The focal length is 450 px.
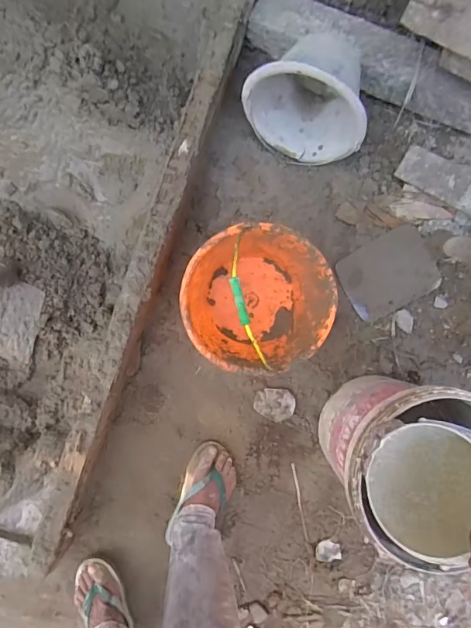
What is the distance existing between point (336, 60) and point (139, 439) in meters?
0.94

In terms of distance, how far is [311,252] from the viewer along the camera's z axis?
87.4 cm

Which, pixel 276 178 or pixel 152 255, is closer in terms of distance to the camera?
pixel 152 255

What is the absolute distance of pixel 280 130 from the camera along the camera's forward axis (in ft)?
3.48

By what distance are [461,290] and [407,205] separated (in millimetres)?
253

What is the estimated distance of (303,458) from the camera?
3.627ft

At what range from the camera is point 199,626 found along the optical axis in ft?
2.22

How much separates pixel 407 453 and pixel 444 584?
0.74m

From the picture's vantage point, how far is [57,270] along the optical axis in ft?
3.38

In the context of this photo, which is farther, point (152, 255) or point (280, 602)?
point (280, 602)

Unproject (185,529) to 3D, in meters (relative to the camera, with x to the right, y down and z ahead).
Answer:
(-0.108, 0.467, 0.968)

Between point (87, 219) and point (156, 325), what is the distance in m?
0.29

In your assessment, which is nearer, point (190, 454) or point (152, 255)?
point (152, 255)

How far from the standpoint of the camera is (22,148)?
41.05 inches

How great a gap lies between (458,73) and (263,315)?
66.4 cm

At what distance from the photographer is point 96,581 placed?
3.315 feet

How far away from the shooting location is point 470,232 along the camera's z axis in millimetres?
1099

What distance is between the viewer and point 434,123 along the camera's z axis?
1118 millimetres

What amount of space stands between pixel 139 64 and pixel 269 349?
693 millimetres

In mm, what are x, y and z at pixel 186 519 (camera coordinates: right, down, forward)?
(-108, 451, 980)

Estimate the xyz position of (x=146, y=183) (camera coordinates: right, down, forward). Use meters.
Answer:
(-0.202, -0.297, 1.035)
